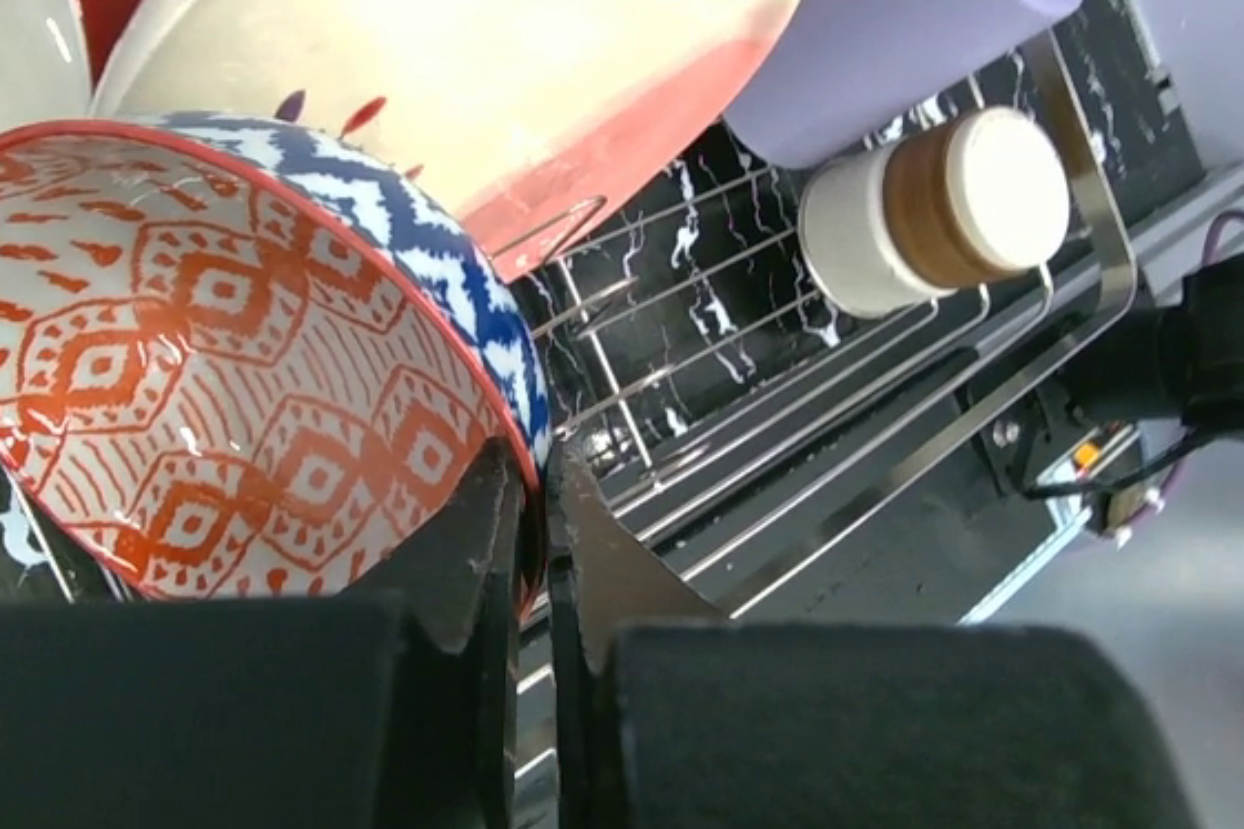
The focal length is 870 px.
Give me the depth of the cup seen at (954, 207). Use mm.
327 mm
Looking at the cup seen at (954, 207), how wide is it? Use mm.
64 mm
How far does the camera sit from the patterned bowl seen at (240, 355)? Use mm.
184 mm
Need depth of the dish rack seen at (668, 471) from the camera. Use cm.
37.9 cm
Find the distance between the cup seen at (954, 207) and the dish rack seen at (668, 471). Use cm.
15.7 cm
